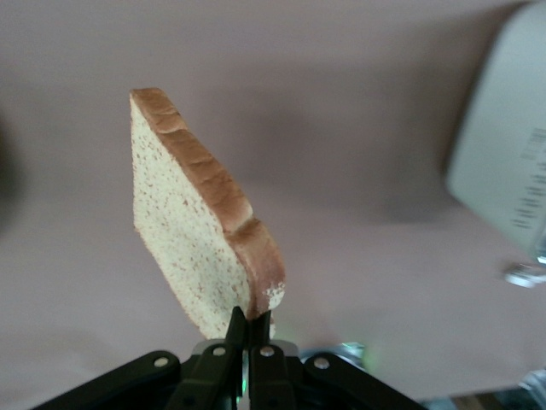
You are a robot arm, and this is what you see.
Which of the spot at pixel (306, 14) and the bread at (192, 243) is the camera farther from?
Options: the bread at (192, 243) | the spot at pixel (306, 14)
the spot at pixel (306, 14)
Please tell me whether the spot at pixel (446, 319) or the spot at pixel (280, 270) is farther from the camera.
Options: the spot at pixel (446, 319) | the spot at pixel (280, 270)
the spot at pixel (446, 319)
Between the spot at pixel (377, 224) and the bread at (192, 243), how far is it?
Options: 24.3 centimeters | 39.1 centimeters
39.1 centimeters
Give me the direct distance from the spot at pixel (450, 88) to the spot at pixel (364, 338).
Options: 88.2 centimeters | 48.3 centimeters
48.3 centimeters
